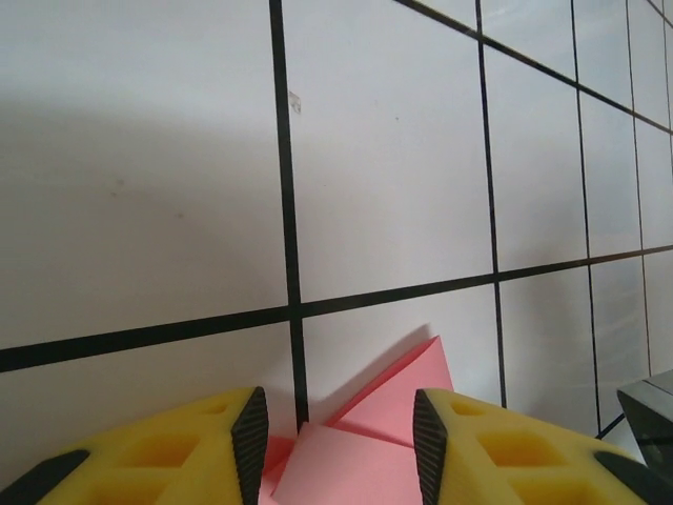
How far away from the viewer does the paper at column 367, row 448 sit (centimetres)?
The paper at column 367, row 448 sits about 11.9 cm away.
How far away from the viewer does the surface at column 470, row 105 sit (centimetres)?
The surface at column 470, row 105 sits about 16.6 cm away.
How far away from the viewer does the surface at column 311, row 438 sit (centimetres)?
The surface at column 311, row 438 sits about 10.9 cm away.
How far away from the viewer does the surface at column 550, row 466 sit (centimetres)?
The surface at column 550, row 466 sits about 6.0 cm away.
How far away from the viewer does the surface at column 134, row 326 sit (centimetres)?
The surface at column 134, row 326 sits about 8.5 cm away.
How far away from the viewer does the surface at column 244, row 224 sit (centimetres)?
The surface at column 244, row 224 sits about 10.2 cm away.
Looking at this photo, what's the depth of the surface at column 216, row 406 (centimetres)?
It's 8.1 cm away.
